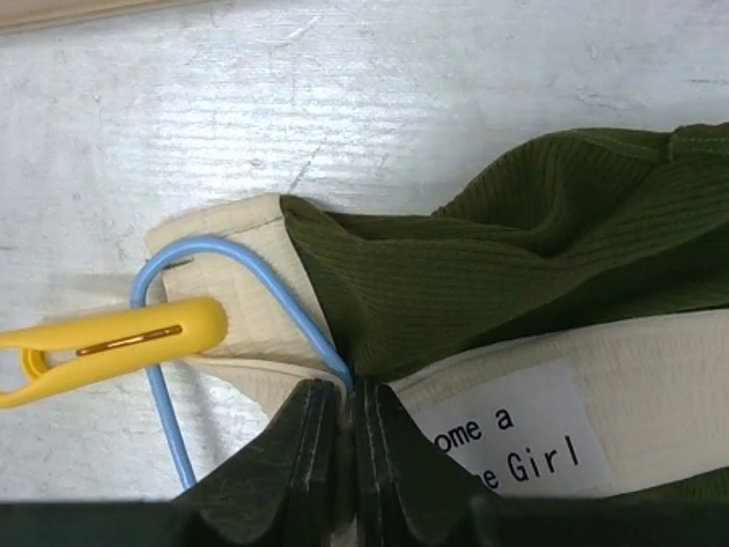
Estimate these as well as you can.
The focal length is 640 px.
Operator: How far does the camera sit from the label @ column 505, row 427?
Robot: Somewhere near 14.7 centimeters.
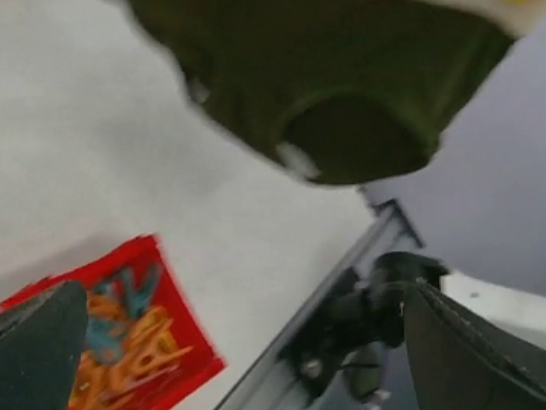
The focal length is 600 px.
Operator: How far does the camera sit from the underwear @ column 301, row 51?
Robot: Somewhere near 37.8 centimeters.
